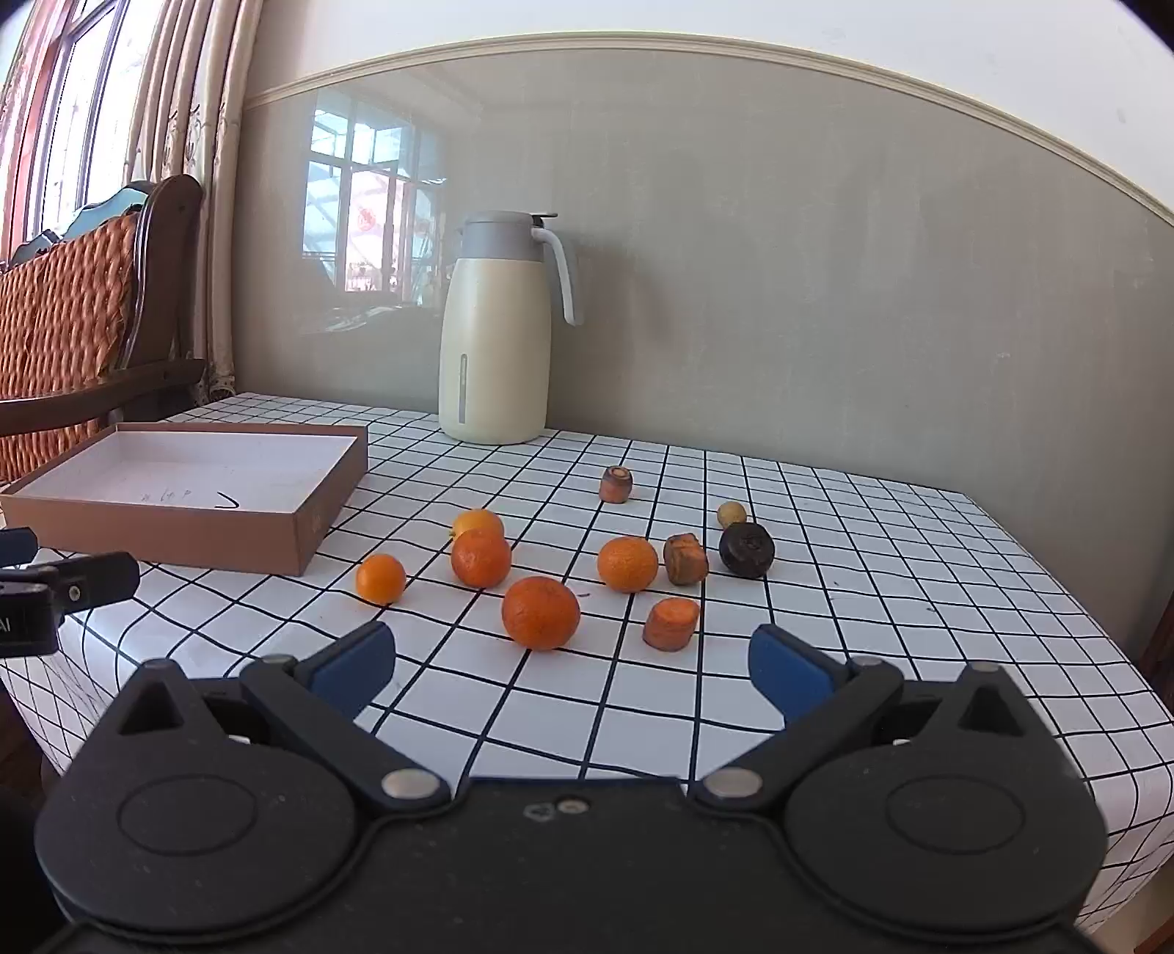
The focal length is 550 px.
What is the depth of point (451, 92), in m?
0.613
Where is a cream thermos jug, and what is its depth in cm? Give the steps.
Location: (494, 331)
Edge pixels: (443, 317), (551, 332)
Apparent span = sqrt((551 - 443)^2 + (332 - 317)^2) = 109 px
Physical span ≈ 12.6 cm
Depth = focal length * physical span / apparent span = 550 * 12.6 / 109 = 63.6 cm
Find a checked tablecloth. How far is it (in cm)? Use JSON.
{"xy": [588, 705], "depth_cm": 25.4}
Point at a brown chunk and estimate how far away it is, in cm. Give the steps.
Location: (684, 560)
Edge pixels: (680, 534), (690, 585)
Apparent span = sqrt((690 - 680)^2 + (585 - 534)^2) = 52 px
Physical span ≈ 3.5 cm
Depth = focal length * physical span / apparent span = 550 * 3.5 / 52 = 37.0 cm
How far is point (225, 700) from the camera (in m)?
0.072
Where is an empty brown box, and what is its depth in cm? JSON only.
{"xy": [316, 522], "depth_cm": 36.4}
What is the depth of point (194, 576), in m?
0.311
